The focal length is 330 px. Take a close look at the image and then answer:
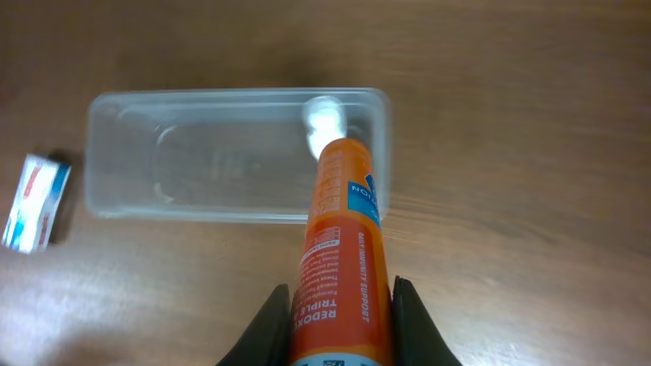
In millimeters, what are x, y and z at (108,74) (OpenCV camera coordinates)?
(-307, -153, 468)

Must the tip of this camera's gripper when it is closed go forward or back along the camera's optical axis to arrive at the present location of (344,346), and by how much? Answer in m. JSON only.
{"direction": "back", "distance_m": 0.031}

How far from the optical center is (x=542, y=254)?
38.4cm

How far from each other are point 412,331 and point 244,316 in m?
0.407

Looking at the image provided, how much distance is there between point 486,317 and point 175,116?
1.552ft

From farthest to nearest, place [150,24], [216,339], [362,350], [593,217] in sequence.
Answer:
[150,24] > [216,339] > [593,217] > [362,350]

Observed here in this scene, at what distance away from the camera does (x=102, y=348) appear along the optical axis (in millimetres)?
449

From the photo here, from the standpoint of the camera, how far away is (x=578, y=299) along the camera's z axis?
0.377m

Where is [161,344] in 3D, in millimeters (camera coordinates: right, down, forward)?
(-216, 218, 439)

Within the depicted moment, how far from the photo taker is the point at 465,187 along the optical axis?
39.9 centimetres

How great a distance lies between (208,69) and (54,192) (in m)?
0.269

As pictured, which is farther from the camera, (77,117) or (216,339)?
(77,117)

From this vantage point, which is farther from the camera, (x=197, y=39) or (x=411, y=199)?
(x=197, y=39)

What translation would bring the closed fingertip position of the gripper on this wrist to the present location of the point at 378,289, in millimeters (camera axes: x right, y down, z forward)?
(14, -9, -16)

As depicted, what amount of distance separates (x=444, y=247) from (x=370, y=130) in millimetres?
169

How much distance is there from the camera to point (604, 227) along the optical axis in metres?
0.378

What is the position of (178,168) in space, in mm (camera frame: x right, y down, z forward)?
(-195, -18, 446)

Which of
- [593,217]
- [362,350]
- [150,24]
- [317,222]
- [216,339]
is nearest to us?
[362,350]

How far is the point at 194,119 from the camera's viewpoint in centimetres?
44.7

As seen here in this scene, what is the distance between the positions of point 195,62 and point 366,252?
449 millimetres

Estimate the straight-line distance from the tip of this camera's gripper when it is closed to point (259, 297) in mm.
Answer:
358

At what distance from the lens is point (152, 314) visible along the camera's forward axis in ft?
1.450

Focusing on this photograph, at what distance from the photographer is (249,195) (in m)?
0.432

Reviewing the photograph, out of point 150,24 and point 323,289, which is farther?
point 150,24

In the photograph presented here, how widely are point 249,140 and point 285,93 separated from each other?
7.8 cm

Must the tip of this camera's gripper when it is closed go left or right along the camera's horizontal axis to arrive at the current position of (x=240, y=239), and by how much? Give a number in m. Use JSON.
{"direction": "left", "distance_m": 0.107}

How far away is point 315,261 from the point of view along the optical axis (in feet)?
0.276
